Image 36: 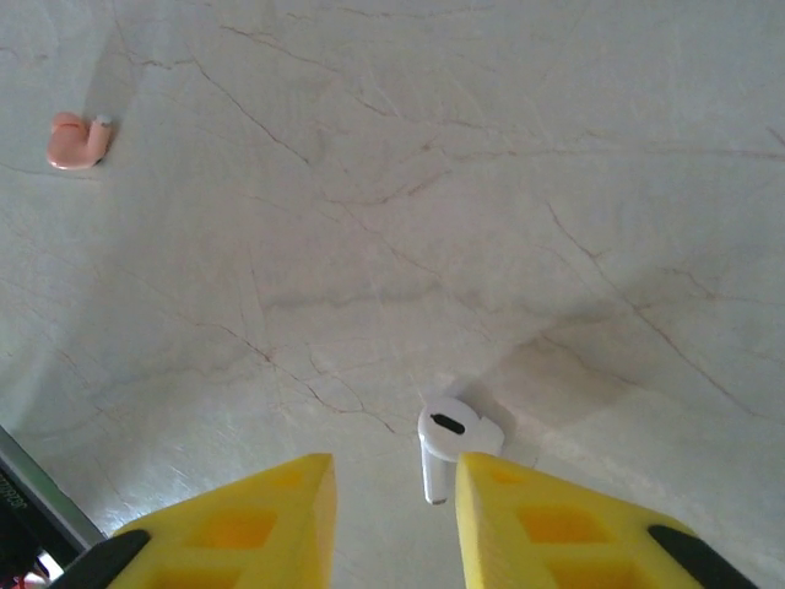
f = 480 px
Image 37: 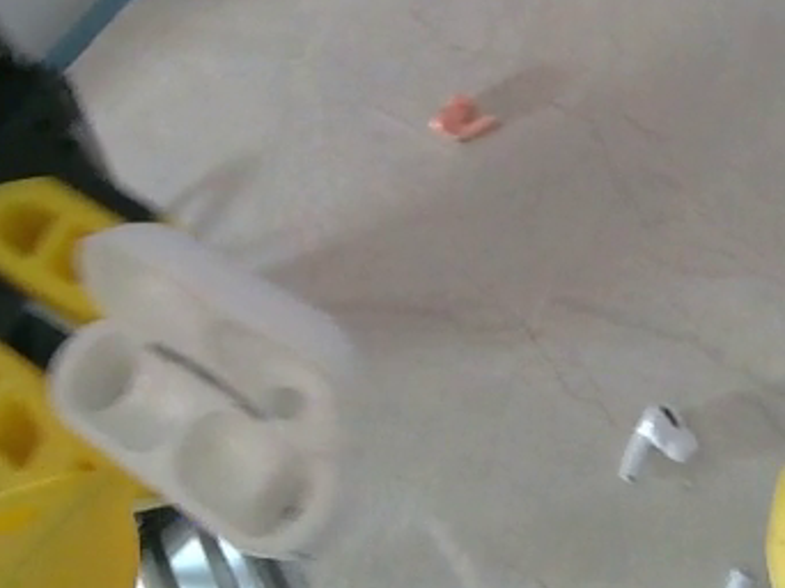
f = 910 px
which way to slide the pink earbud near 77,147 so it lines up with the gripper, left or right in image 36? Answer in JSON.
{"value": "right"}

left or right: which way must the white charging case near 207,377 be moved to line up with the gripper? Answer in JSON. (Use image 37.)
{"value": "right"}

